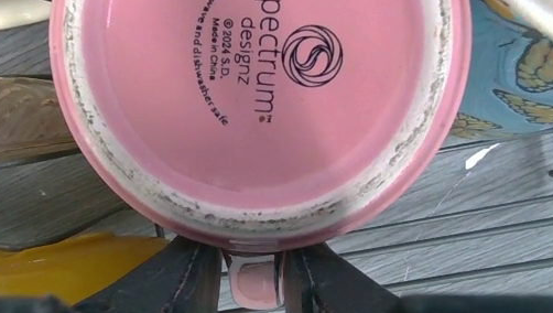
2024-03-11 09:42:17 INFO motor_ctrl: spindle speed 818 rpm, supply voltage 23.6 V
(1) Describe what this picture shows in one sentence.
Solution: A gripper holds a pink ceramic piece with its printed base facing the camera, above a gray wood-grain surface with other items around it.
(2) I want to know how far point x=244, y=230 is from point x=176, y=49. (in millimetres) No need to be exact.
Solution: Around 42 mm.
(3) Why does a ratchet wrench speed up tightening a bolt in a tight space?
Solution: It turns the bolt in one direction and swings back freely, so you don't have to lift it off and reset it.
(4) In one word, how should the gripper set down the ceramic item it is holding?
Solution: Gently
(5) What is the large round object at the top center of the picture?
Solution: The underside of a pink mug
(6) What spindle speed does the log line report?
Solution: 818 rpm
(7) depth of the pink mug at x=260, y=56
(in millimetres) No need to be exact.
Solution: Around 103 mm.
